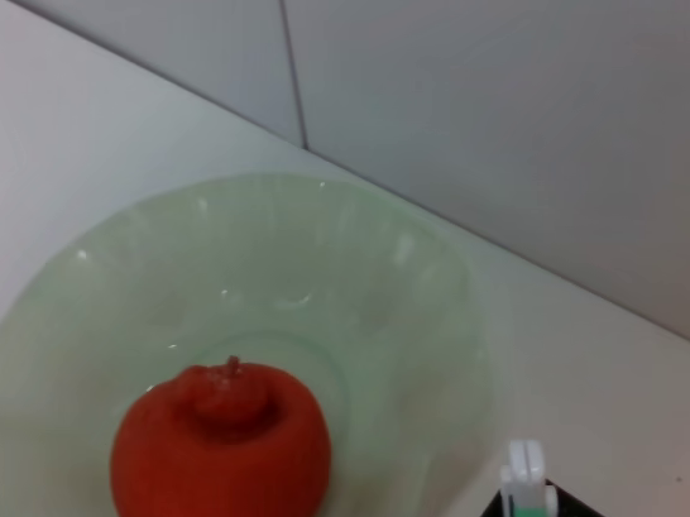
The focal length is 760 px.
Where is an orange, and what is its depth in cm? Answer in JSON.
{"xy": [221, 450], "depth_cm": 28.0}
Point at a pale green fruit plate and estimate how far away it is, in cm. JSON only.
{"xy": [382, 287], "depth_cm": 38.6}
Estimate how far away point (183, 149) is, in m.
0.50
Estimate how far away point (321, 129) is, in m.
0.47
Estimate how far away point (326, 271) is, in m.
0.39
